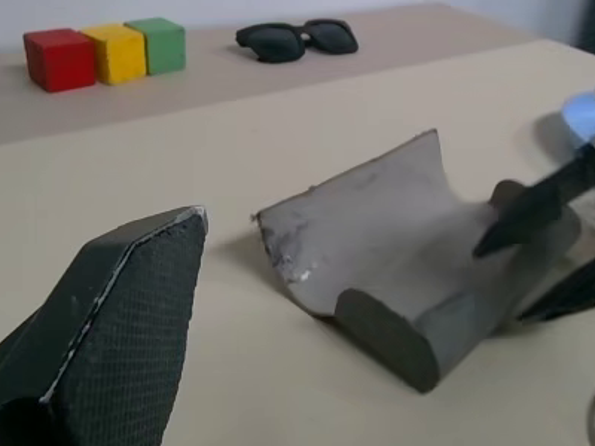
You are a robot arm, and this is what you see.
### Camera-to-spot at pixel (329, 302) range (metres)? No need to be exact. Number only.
0.29

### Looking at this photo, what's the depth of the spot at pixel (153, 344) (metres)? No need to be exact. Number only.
0.08

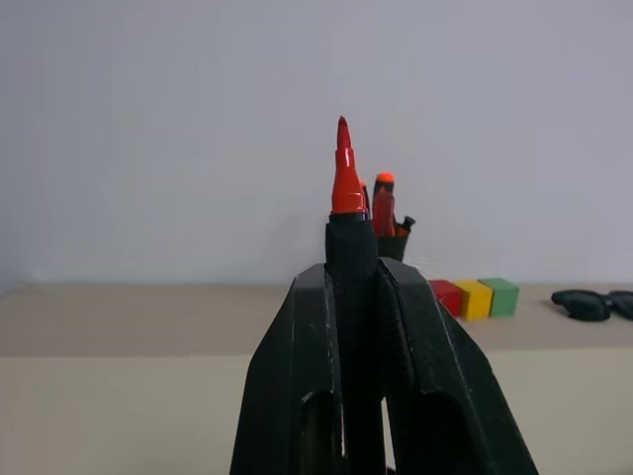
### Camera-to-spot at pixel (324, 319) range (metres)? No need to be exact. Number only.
0.07

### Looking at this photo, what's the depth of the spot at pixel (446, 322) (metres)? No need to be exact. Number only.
0.07

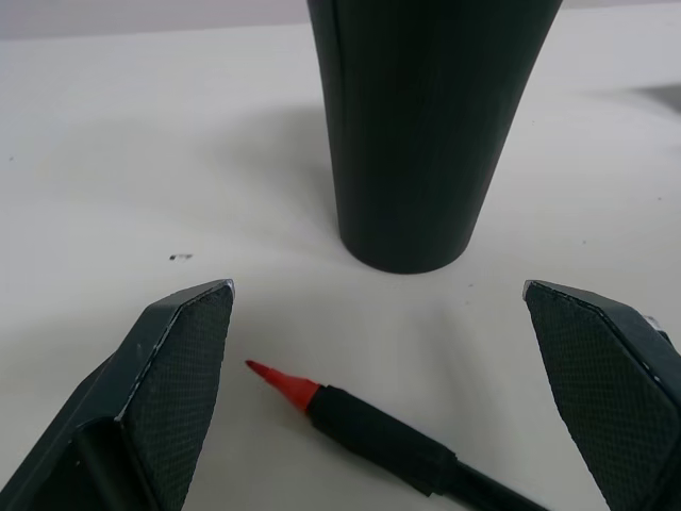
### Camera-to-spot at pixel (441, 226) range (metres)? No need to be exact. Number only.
0.15

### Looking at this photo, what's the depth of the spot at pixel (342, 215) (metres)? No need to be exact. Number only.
0.17

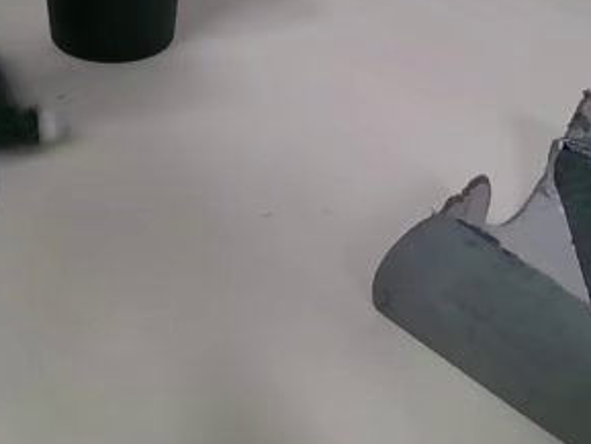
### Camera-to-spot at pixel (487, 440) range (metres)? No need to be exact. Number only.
0.22

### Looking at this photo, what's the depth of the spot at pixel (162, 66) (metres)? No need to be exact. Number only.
0.37

